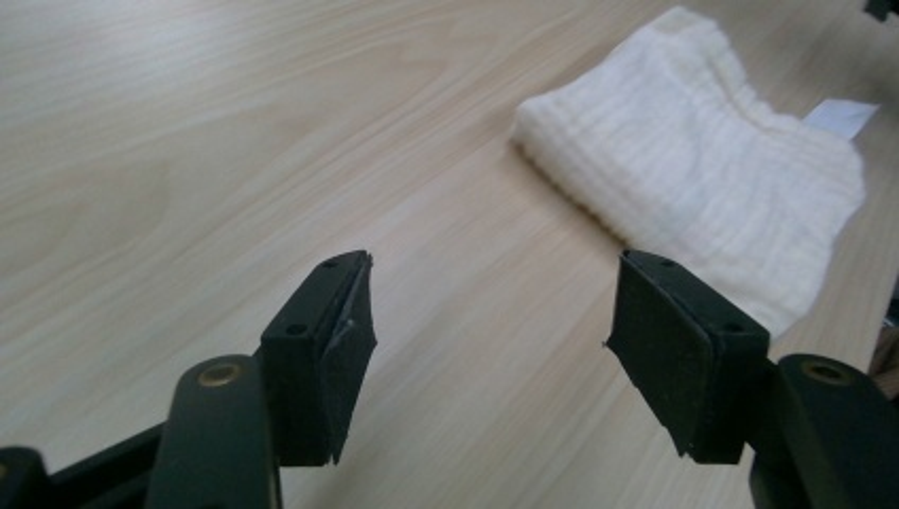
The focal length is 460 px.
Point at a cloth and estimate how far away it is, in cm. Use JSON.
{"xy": [721, 185], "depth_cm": 19.8}
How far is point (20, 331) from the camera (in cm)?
13.1
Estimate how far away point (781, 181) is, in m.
0.23
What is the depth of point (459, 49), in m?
0.24
